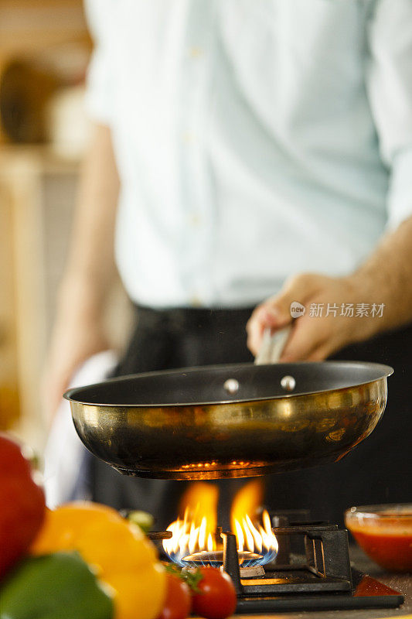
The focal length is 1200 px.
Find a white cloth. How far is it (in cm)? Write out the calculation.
Pixel: (67, 436)
Endpoints: (49, 507), (98, 353)
Span in the image = √((98 − 49)² + (507 − 353)²) = 162 px
Actual span ≈ 21.8 cm
Distance = focal length × actual span / span in the image = 1200 × 21.8 / 162 = 161.5 cm
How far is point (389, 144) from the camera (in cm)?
135.4
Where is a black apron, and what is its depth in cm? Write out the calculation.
Pixel: (281, 490)
Endpoints: (114, 374), (411, 453)
Span in the image = √((411 − 114)² + (453 − 374)²) = 307 px
Actual span ≈ 32.8 cm
Distance = focal length × actual span / span in the image = 1200 × 32.8 / 307 = 128.2 cm
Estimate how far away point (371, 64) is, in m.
1.376
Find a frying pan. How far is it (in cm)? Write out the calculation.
Pixel: (231, 417)
Endpoints: (76, 429), (384, 405)
Span in the image = √((384 − 76)² + (429 − 405)²) = 309 px
Actual span ≈ 25.7 cm
Distance = focal length × actual span / span in the image = 1200 × 25.7 / 309 = 99.8 cm
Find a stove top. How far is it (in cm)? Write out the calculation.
Pixel: (302, 571)
Endpoints: (149, 534), (402, 596)
Span in the image = √((402 − 149)² + (596 − 534)²) = 260 px
Actual span ≈ 21.8 cm
Distance = focal length × actual span / span in the image = 1200 × 21.8 / 260 = 100.6 cm
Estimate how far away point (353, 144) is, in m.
1.393
